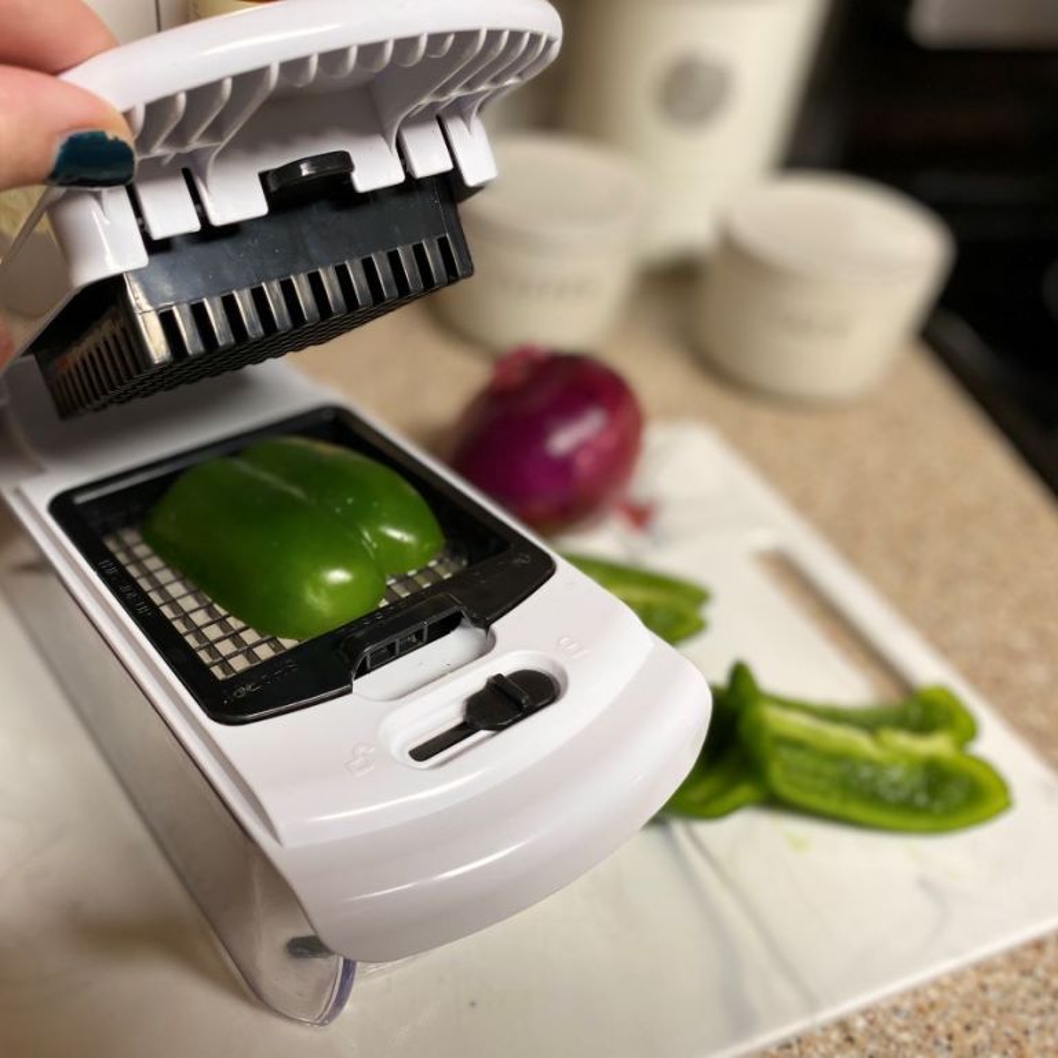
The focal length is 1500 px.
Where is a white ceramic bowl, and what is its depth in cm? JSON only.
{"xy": [820, 285], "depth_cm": 63.1}
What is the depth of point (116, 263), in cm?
38.4
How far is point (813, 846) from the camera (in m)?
0.488
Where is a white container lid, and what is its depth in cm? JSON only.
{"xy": [836, 229], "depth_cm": 65.6}
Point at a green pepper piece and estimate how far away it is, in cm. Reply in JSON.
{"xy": [869, 773], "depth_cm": 49.8}
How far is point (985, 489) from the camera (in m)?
0.644
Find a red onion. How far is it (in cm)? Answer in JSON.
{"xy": [551, 437], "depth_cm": 55.9}
